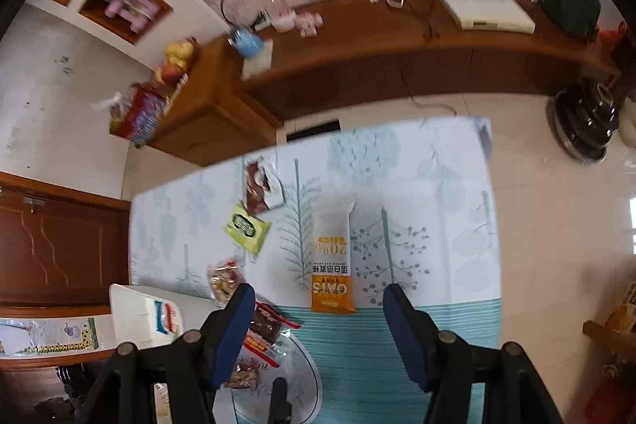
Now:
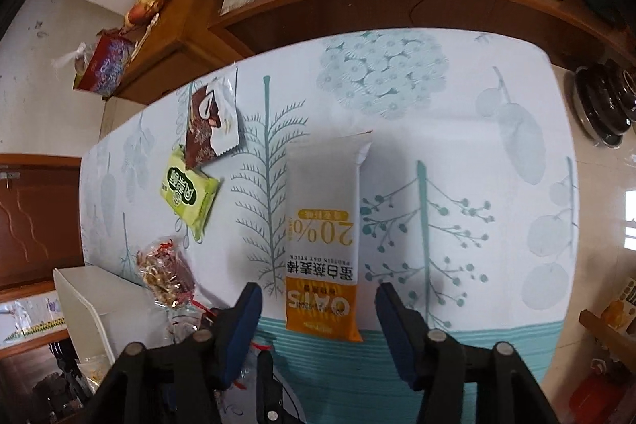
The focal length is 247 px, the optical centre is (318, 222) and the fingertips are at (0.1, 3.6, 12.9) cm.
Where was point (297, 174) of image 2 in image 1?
[316, 219]
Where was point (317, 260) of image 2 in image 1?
[328, 264]
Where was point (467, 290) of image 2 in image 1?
[417, 279]
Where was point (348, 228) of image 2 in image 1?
[344, 246]
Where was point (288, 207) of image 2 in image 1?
[312, 237]
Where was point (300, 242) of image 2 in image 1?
[319, 255]
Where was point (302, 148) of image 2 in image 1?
[319, 205]
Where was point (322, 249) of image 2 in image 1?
[331, 258]
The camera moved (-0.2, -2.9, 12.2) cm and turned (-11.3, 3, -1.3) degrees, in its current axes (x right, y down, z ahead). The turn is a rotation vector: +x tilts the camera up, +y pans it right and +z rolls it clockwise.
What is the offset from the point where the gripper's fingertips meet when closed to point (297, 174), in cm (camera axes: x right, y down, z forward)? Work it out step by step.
Same point in image 1: (316, 219)
Lens distortion: small
Without the rotation = (316, 219) rotated by (11.3, -3, 1.3) degrees = (303, 169)
Shift in x = 303 - 297 = 6 px, too small to triangulate
Depth ≈ 13.9 cm
Right of the camera = (x - centre x) * depth / focal length = (297 - 318) * 13.9 / 247 = -1.2 cm
Down from the camera = (y - centre y) * depth / focal length = (174 - 222) * 13.9 / 247 = -2.7 cm
From the fingertips = (right, down, depth) - fingertips = (-1.2, -2.7, 13.9) - (0.1, 3.6, 12.9) = (-1.3, -6.3, 1.0) cm
Would closing now pinch that exact spot? no
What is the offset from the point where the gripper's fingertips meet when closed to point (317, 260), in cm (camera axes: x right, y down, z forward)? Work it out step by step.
Same point in image 1: (328, 264)
Lens distortion: small
Without the rotation = (328, 264) rotated by (11.3, -3, 1.3) degrees = (315, 215)
Shift in y = 215 - 260 = -45 px
Pixels from centre = 215 - 222 = -7 px
Depth = (focal length * move down - pixels from centre * move ahead) / shift = (247 * (-2.9) - (-7) * 12.2) / (-45) = (-716.3 - (-85.4)) / (-45) = -630.9 / (-45) = 14.0 cm
Right of the camera = (x - centre x) * depth / focal length = (317 - 318) * 14.0 / 247 = -0.1 cm
Down from the camera = (y - centre y) * depth / focal length = (260 - 222) * 14.0 / 247 = 2.2 cm
From the fingertips = (right, down, depth) - fingertips = (-0.1, 2.2, 14.0) - (0.1, 3.6, 12.9) = (-0.2, -1.4, 1.1) cm
Would closing now pinch that exact spot? maybe
